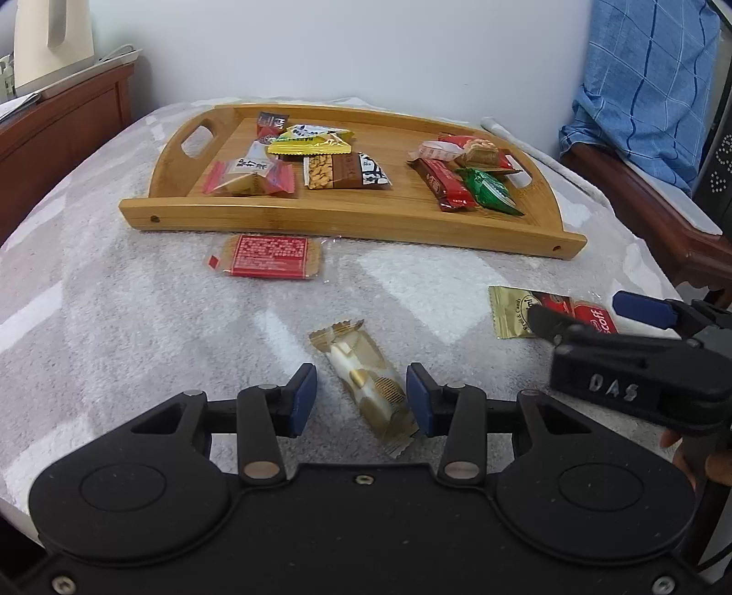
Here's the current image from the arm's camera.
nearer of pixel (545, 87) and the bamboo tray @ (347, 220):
bamboo tray @ (347, 220)
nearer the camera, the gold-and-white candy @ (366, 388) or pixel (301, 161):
gold-and-white candy @ (366, 388)
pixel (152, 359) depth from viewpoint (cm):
16.1
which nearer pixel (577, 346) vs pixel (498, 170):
pixel (577, 346)
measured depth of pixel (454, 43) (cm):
53.0
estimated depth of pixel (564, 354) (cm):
13.2
